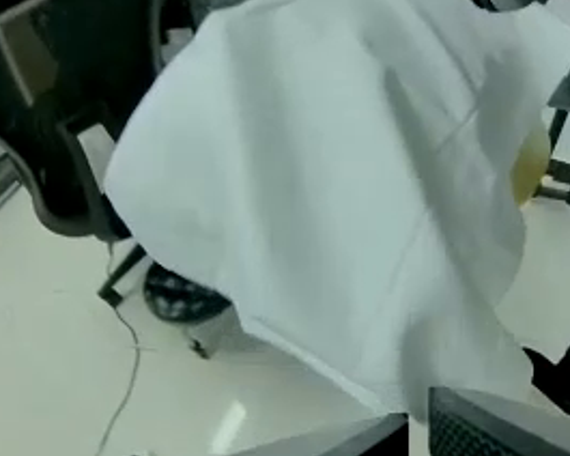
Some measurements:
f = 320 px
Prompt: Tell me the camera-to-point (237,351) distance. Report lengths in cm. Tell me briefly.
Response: Somewhere near 102.3 centimeters.

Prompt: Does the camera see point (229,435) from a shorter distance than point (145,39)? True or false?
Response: False

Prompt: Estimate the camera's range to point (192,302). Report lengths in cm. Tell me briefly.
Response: I'd say 93.3 centimeters.

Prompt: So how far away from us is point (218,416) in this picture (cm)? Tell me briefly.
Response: Maybe 90.9 centimeters.

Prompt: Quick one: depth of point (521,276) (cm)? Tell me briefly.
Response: 91.7 centimeters from the camera.

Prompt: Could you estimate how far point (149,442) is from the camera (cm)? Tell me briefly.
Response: About 91.3 centimeters.

